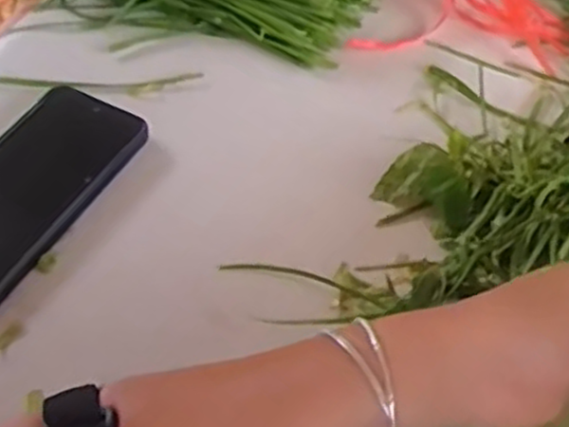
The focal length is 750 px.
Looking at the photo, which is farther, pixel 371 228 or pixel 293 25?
pixel 293 25

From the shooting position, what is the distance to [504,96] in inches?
21.48

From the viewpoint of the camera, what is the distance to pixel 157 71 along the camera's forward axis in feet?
1.825

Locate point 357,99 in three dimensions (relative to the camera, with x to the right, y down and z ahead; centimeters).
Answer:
(5.4, -8.4, 54.7)

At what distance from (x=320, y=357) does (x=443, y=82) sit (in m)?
0.300

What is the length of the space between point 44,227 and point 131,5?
208 millimetres

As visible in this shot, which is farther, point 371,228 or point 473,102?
point 473,102

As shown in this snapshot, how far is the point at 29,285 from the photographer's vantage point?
442 mm

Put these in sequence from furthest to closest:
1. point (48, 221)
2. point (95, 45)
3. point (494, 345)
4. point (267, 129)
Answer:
point (95, 45) → point (267, 129) → point (48, 221) → point (494, 345)

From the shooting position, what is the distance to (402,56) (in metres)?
0.569

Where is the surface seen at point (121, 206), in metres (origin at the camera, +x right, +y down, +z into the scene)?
(-0.100, -0.005, 0.476)

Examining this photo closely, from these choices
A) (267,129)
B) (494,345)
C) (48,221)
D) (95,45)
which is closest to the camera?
(494,345)

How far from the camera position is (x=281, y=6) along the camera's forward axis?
0.561m

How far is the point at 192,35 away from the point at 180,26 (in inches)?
0.45

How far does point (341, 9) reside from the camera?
0.579m

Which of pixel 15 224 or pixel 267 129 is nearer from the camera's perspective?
pixel 15 224

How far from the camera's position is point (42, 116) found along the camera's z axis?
20.06 inches

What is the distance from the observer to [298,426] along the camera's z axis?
0.304 meters

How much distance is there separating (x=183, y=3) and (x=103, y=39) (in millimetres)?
65

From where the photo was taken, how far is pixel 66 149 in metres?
0.493

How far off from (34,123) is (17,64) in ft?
0.288

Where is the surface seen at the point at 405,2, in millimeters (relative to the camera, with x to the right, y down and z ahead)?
(103, -180, 630)
